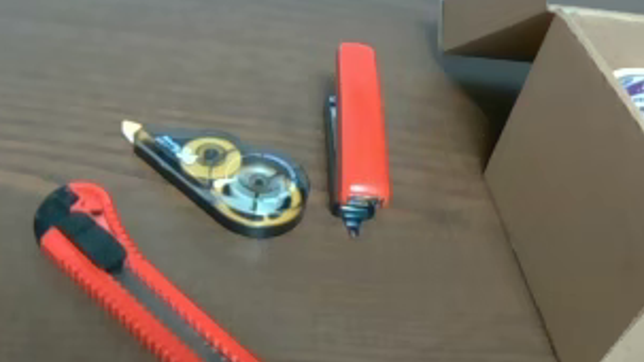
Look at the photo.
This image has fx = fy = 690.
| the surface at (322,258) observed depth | 0.31 meters |
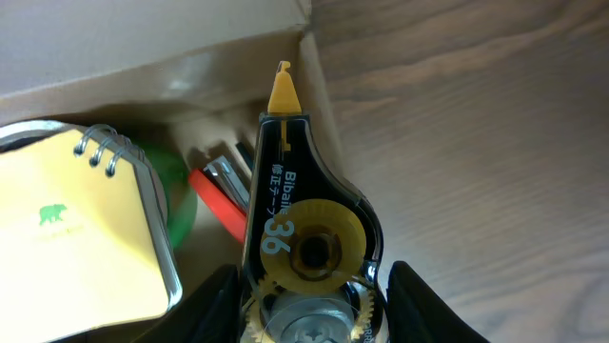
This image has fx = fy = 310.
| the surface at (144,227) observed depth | 0.12 meters |
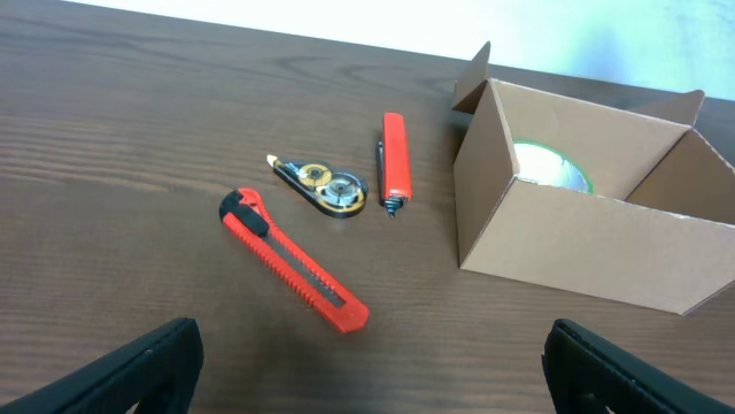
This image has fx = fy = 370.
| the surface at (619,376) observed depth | 0.07 meters |
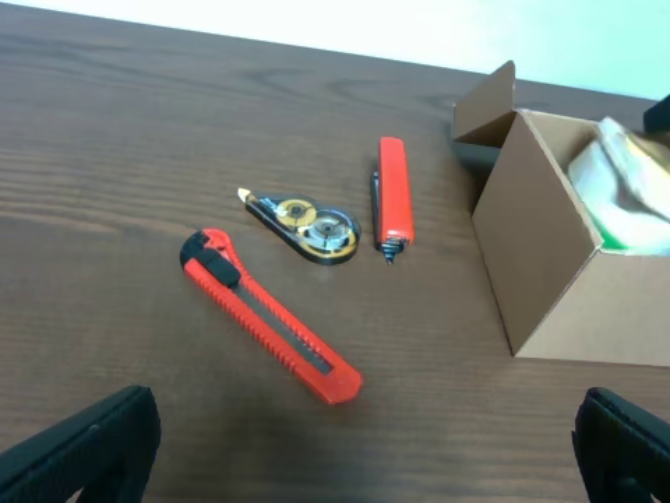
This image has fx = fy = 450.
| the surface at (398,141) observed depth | 0.36 meters |
